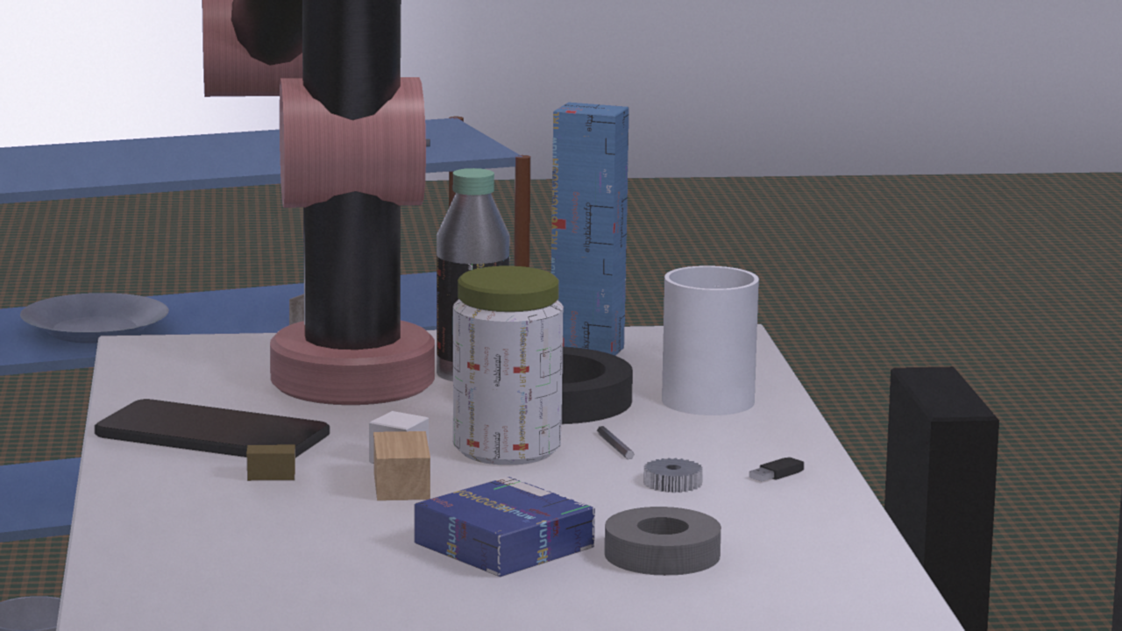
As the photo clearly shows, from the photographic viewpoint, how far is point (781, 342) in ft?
17.412

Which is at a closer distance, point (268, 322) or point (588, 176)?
point (588, 176)

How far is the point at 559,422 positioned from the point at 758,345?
1.038 ft

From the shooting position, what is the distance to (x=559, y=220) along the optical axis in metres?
2.165

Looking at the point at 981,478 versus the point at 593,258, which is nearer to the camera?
the point at 593,258

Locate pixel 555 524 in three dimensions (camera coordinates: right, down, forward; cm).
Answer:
(-0.3, 12.7, 175.9)

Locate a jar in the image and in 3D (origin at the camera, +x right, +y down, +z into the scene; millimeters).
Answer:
[507, 365], at (-35, 33, 1915)

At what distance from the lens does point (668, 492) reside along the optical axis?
189.1 cm

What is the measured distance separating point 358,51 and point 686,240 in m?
4.049

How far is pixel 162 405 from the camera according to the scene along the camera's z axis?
2031mm

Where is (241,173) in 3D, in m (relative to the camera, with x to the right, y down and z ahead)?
(-0.348, -0.154, 3.147)

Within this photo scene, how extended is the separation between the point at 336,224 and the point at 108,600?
0.442 metres

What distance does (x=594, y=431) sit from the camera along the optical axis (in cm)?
201.4

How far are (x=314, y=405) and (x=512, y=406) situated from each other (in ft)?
0.660

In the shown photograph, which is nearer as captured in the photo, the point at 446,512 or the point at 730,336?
the point at 446,512

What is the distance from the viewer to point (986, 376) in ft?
16.778

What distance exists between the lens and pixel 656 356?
2.196 m

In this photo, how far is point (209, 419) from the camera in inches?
78.81
